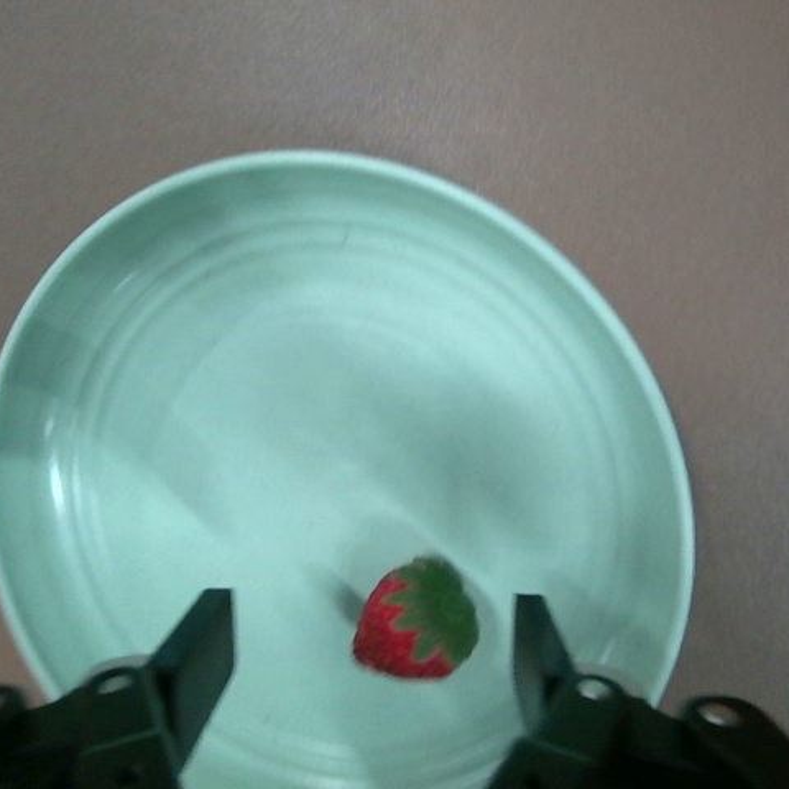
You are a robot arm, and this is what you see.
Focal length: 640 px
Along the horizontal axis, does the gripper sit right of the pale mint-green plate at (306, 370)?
Yes.

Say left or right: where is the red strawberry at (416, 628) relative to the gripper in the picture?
right

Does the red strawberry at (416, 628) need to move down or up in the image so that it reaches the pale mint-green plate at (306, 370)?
up

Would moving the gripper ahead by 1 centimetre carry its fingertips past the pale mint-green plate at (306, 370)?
No.

